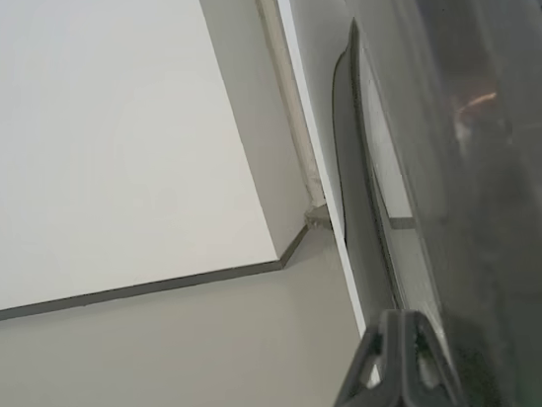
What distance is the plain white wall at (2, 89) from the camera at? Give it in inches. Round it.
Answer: 65 in
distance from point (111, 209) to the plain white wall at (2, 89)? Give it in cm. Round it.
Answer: 45 cm
